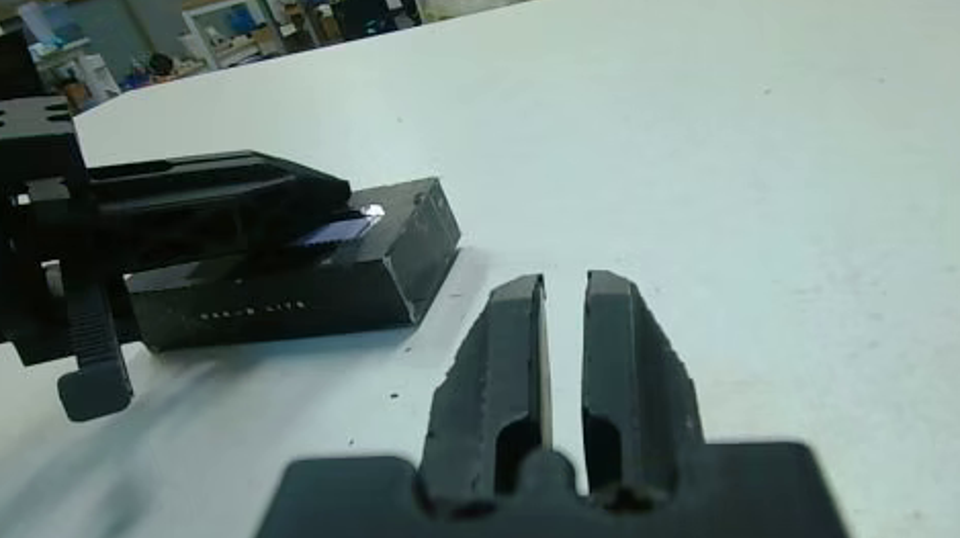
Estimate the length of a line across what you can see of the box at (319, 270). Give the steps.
Real size ~ 12.3 cm
Edges: (134, 308), (457, 243)
Size in the image = sqrt((457 - 134)**2 + (308 - 243)**2) = 329 px
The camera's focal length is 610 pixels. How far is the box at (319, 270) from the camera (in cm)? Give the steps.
Distance from the camera = focal length * real size / size in the image = 610 * 12.3 / 329 = 22.8 cm
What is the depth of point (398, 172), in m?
0.338
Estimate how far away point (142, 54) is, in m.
4.194
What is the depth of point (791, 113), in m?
0.278
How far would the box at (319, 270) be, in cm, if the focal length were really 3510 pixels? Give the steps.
Distance from the camera = focal length * real size / size in the image = 3510 * 12.3 / 329 = 131.2 cm
